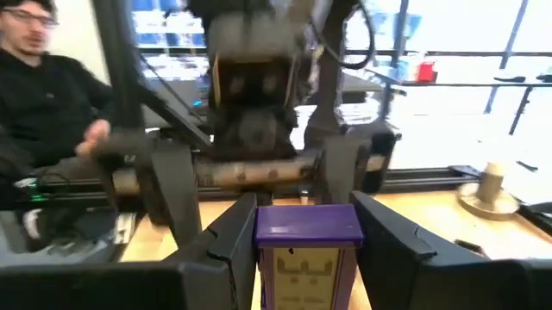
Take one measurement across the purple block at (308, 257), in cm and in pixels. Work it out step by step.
Actual span ~ 2.9 cm
Edge pixels: (260, 257), (354, 257)
Span in the image = 354 - 260 = 94 px
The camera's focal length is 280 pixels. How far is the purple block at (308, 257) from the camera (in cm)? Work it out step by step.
Depth = focal length * actual span / span in the image = 280 * 2.9 / 94 = 8.6 cm
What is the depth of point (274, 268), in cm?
8.5
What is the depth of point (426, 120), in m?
3.493
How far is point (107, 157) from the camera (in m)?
0.154
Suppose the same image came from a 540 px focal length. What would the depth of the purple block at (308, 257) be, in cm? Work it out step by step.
Depth = focal length * actual span / span in the image = 540 * 2.9 / 94 = 16.7 cm
